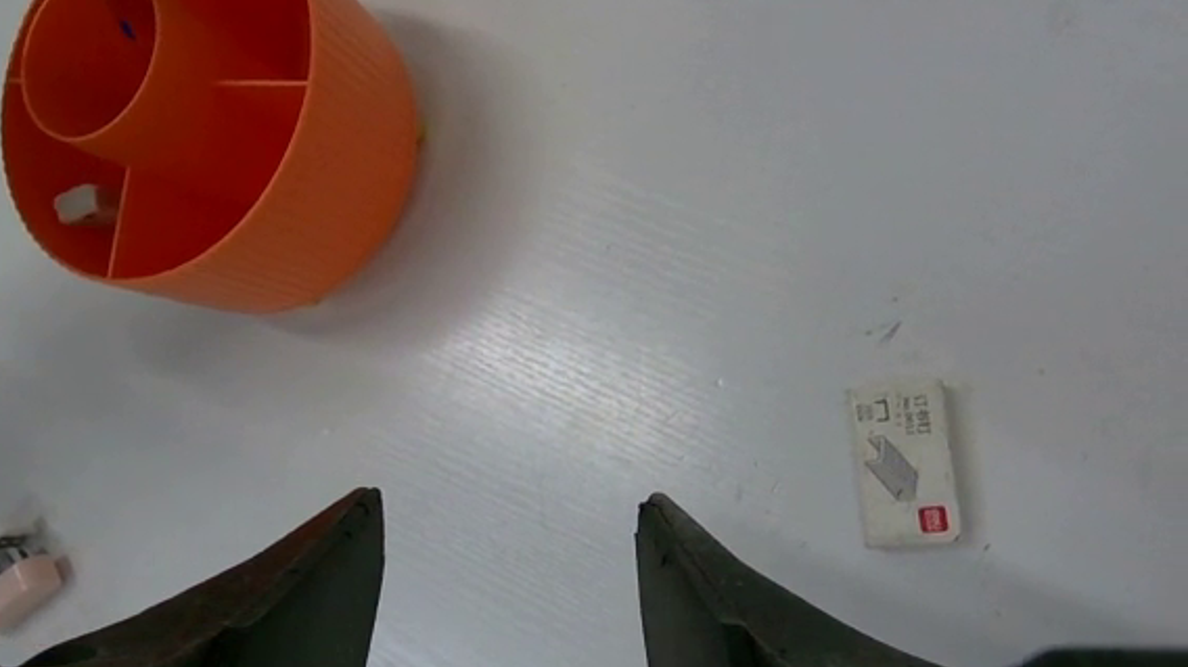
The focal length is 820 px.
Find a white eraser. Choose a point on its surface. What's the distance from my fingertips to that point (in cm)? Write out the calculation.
Where the fingertips would meet: at (506, 509), depth ≈ 14.9 cm
White eraser: at (904, 463), depth ≈ 27.1 cm
Ahead = object depth − fingertip depth = 27.1 − 14.9 = 12.2 cm
Right of the fingertips ≈ 12.7 cm
Down from the fingertips ≈ 0.1 cm
Straight-line distance = √(ahead² + right² + down²) = √(12.2² + 12.7² + 0.1²) = 17.6 cm
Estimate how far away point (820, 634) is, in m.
0.083
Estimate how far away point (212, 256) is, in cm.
28.1
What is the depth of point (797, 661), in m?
0.074
